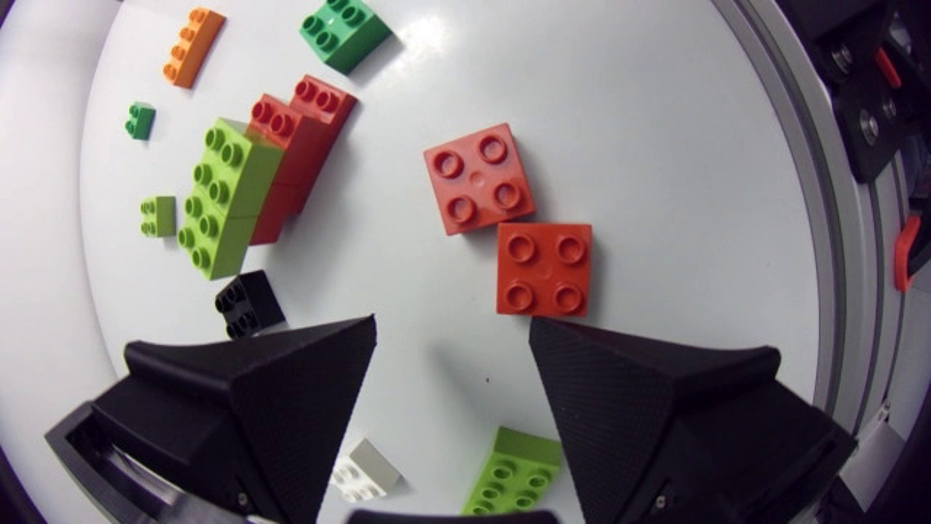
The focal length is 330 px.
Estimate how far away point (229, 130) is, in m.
0.103
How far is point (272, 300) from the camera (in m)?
0.158
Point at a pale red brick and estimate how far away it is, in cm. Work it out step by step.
Location: (480, 178)
Edges: (465, 137), (491, 225)
Apparent span = √((491 − 465)² + (225 − 137)²) = 92 px
Actual span ≈ 3.1 cm
Distance from the camera = focal length × actual span ÷ apparent span = 330 × 3.1 ÷ 92 = 11.1 cm
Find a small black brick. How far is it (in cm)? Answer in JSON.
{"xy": [250, 303], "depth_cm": 14.4}
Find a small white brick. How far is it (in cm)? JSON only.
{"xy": [364, 469], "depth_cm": 13.7}
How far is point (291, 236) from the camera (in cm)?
15.4
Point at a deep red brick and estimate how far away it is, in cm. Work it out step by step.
Location: (543, 268)
Edges: (542, 316), (545, 223)
Apparent span = √((545 − 542)² + (316 − 223)²) = 93 px
Actual span ≈ 3.1 cm
Distance from the camera = focal length × actual span ÷ apparent span = 330 × 3.1 ÷ 93 = 11.0 cm
